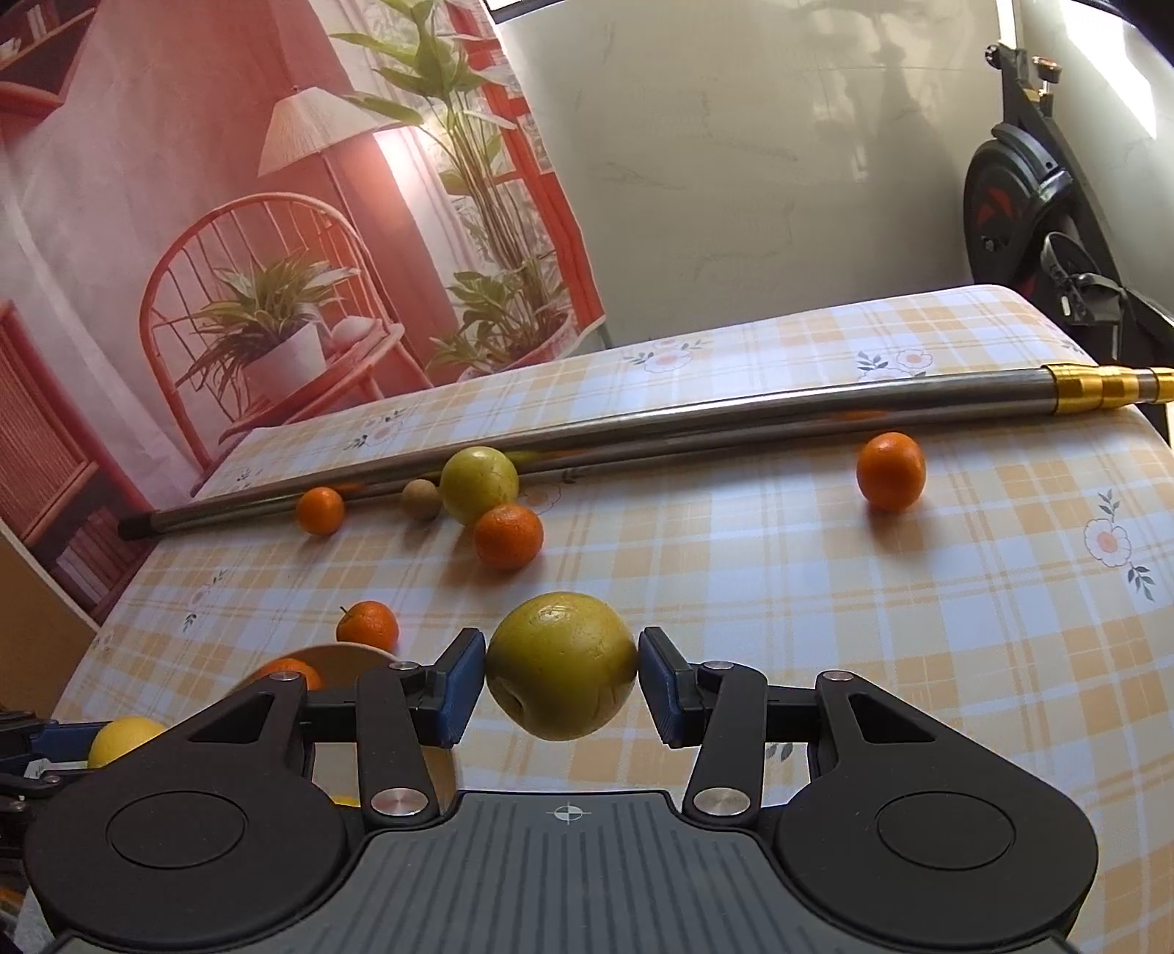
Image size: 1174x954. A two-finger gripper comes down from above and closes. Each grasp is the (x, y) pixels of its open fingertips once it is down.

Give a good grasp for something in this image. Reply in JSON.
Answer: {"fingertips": [[846, 462], [938, 518]]}

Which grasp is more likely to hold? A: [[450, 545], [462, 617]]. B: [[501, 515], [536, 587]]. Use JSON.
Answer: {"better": "B", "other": "misses"}

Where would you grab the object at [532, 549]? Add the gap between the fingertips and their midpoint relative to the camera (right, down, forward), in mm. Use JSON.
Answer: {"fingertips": [[473, 592], [553, 506]], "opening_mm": 68, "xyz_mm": [-26, 19, 297]}

